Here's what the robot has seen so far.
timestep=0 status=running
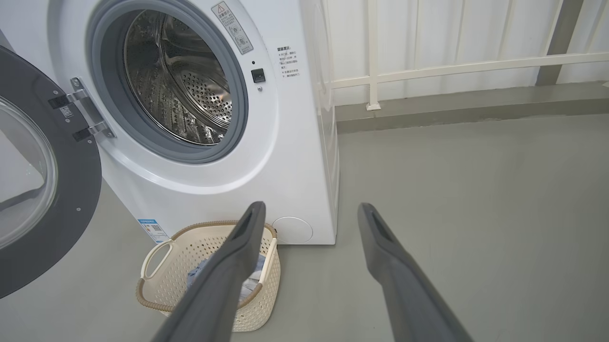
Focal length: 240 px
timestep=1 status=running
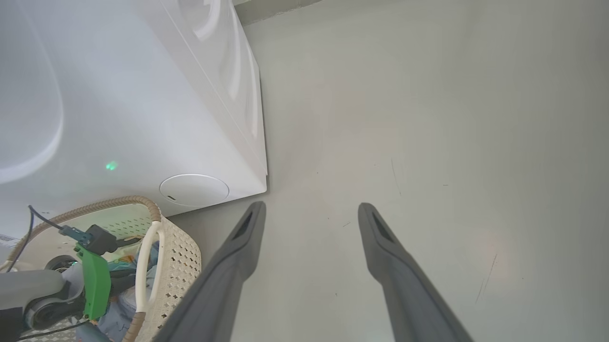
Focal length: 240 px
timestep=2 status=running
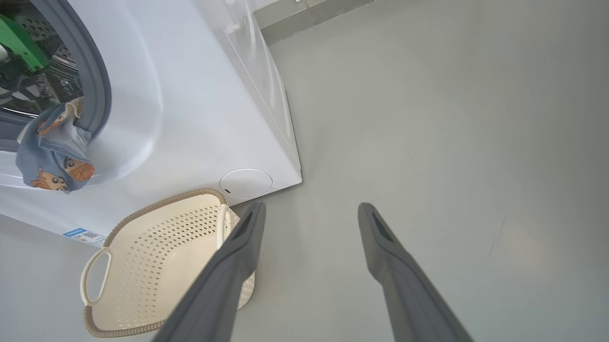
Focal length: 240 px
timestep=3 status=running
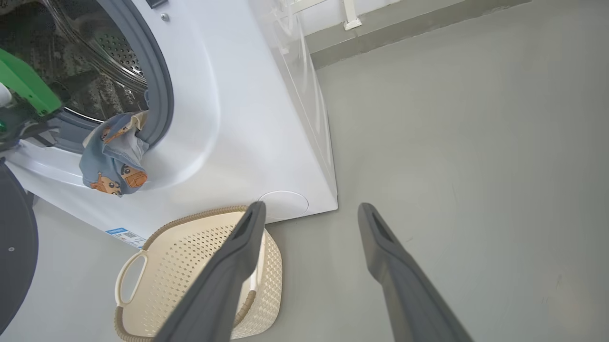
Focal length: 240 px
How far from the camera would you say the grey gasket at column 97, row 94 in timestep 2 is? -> 0.304m.
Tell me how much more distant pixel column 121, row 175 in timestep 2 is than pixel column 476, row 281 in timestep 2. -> 0.076m.
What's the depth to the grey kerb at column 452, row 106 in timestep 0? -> 1.091m.
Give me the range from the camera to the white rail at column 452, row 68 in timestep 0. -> 1.048m.
